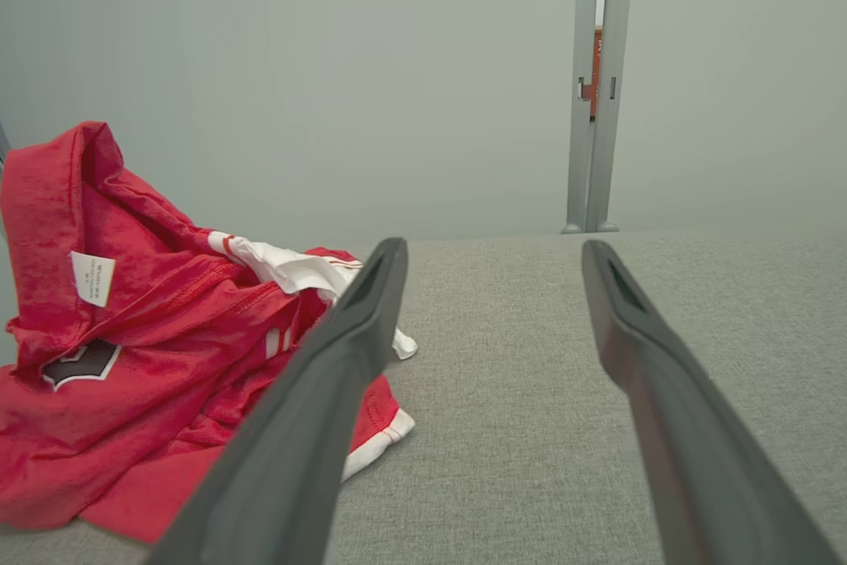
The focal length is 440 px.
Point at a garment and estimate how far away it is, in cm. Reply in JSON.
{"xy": [134, 369], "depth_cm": 24.1}
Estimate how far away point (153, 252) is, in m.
0.250
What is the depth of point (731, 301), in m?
0.347
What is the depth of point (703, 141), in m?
0.740
